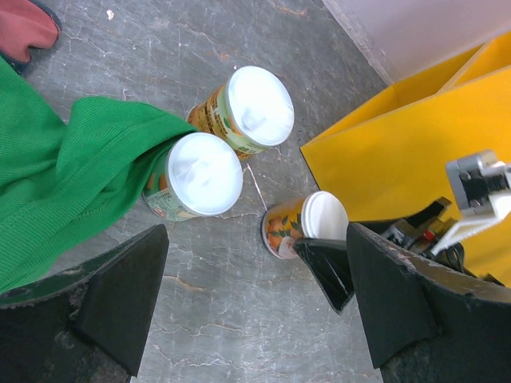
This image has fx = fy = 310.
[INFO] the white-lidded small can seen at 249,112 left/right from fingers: Left by 0.6 centimetres.
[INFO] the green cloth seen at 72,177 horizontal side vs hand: Left.
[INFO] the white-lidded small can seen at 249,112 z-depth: 27.1 centimetres.
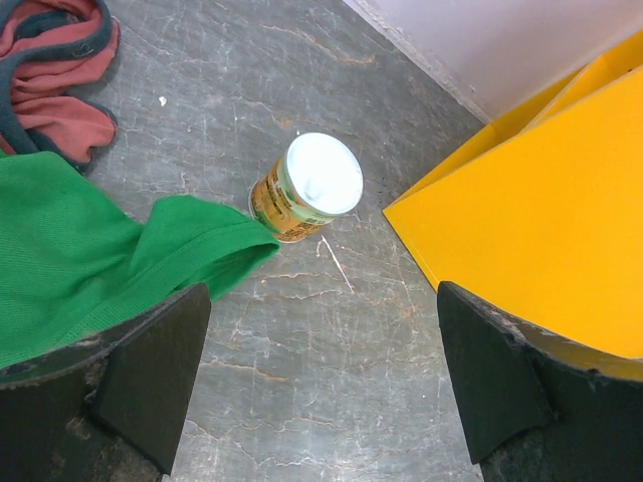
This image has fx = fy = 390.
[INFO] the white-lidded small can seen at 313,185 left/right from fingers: Left by 0.7 centimetres.
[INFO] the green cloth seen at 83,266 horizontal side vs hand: Left.
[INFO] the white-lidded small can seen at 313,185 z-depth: 32.3 centimetres.
